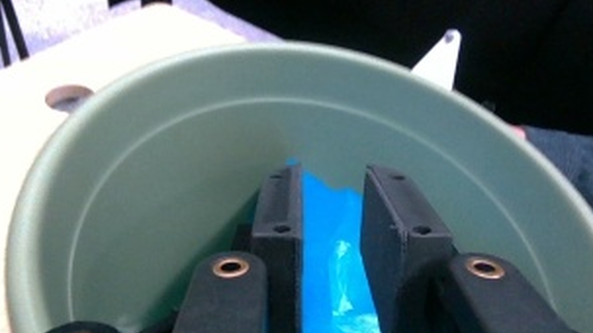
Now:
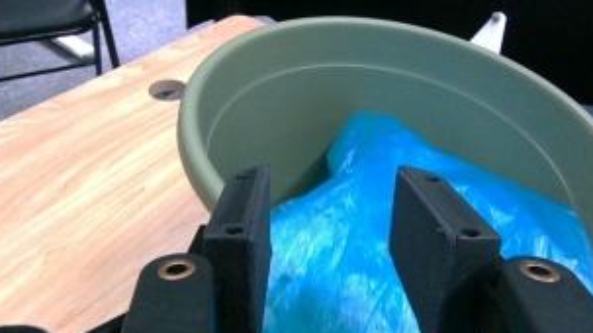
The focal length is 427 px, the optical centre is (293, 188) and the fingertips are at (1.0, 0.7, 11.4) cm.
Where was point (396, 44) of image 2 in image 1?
[339, 75]
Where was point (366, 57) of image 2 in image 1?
[304, 90]
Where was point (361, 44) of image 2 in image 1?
[296, 75]
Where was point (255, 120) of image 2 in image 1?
[161, 177]
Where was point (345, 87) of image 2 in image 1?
[278, 125]
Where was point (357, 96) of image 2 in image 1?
[292, 135]
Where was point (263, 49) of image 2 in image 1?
[179, 81]
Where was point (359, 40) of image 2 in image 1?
[294, 70]
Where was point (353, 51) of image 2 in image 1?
[287, 84]
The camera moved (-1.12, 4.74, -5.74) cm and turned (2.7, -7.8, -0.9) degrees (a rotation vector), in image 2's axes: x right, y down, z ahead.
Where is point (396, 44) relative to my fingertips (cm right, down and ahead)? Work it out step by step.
In image 1: (339, 75)
Lens distortion: small
Without the rotation = (339, 75) rotated by (-2.7, 7.8, 0.9) degrees = (400, 95)
Shift in y = 95 - 44 = 51 px
Pixels from centre = 95 - 188 = -93 px
Depth = (focal length * move down - pixels from centre * move ahead) / shift = (427 * 4.74 - (-93) * (-5.74)) / 51 = (2023.98 - 533.82) / 51 = 1490.16 / 51 = 29.2 cm
Right of the camera: about 7.1 cm
Down from the camera: about -10.0 cm
From the fingertips = (right, down, depth) - fingertips = (7.1, -10.0, 29.2) - (1.0, 0.7, 11.4) = (6.1, -10.7, 17.8) cm
Between the fingers? no
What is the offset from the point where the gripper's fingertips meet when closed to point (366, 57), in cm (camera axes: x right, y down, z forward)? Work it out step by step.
In image 1: (304, 90)
Lens distortion: small
Without the rotation = (304, 90) rotated by (-2.7, 7.8, 0.9) degrees = (364, 111)
Shift in y = 111 - 57 = 54 px
Pixels from centre = 111 - 188 = -77 px
Depth = (focal length * move down - pixels from centre * move ahead) / shift = (427 * 4.74 - (-77) * (-5.74)) / 54 = (2023.98 - 441.98) / 54 = 1582 / 54 = 29.3 cm
Right of the camera = (x - centre x) * depth / focal length = (366 - 293) * 29.3 / 427 = 5.0 cm
Down from the camera = (y - centre y) * depth / focal length = (57 - 188) * 29.3 / 427 = -9.0 cm
From the fingertips = (right, down, depth) - fingertips = (5.0, -9.0, 29.3) - (1.0, 0.7, 11.4) = (4.0, -9.7, 17.9) cm
Between the fingers? no
